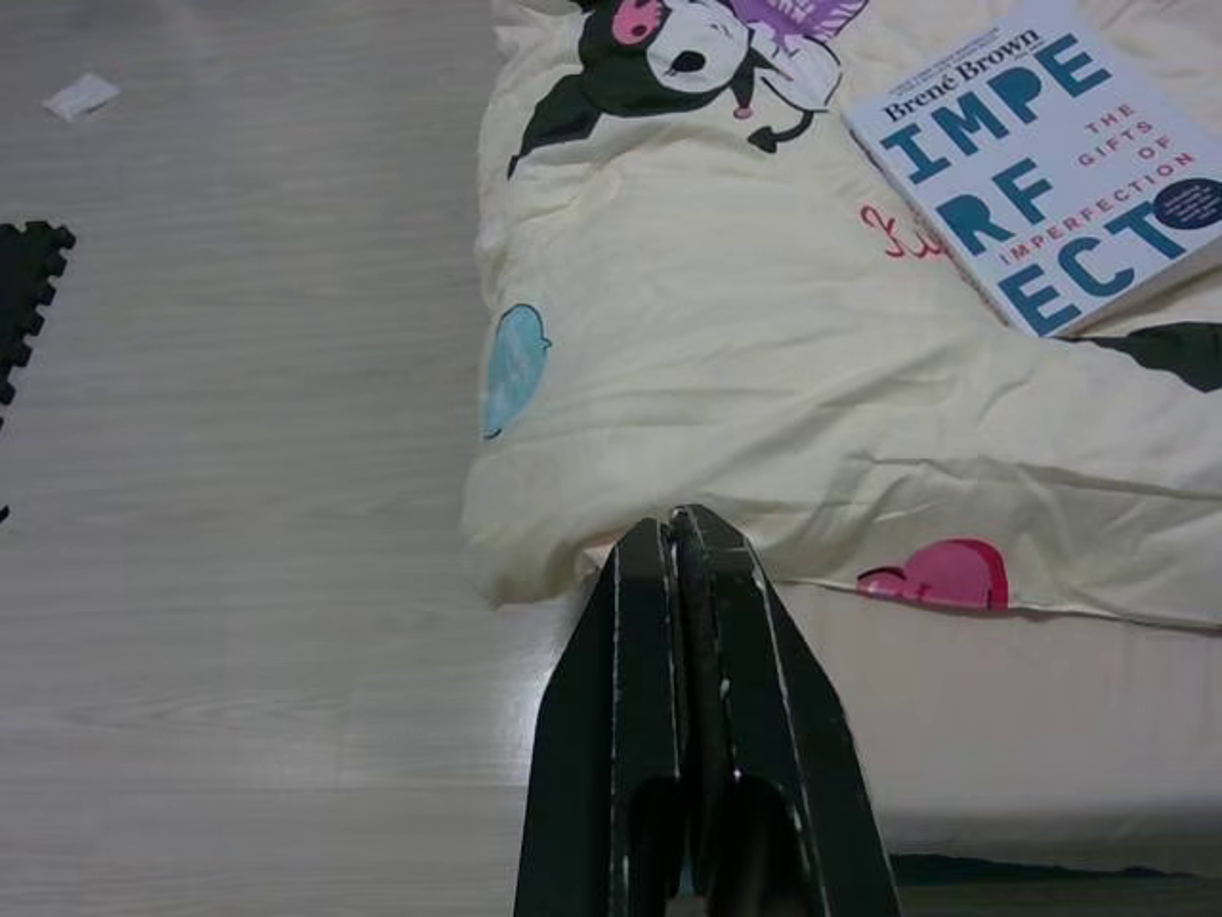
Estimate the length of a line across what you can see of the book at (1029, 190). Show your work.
True size ≈ 15.6 cm
Endpoints: (952, 253), (1155, 89)
Apparent size = sqrt((1155 - 952)^2 + (253 - 89)^2) = 261 px
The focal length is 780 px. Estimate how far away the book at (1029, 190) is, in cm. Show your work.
Distance = focal length * true size / apparent size = 780 * 15.6 / 261 = 46.6 cm
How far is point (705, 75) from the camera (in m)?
0.493
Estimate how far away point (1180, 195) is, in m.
0.426
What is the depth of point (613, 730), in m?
0.069
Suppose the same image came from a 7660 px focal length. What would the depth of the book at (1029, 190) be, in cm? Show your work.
Distance = focal length * true size / apparent size = 7660 * 15.6 / 261 = 457.8 cm
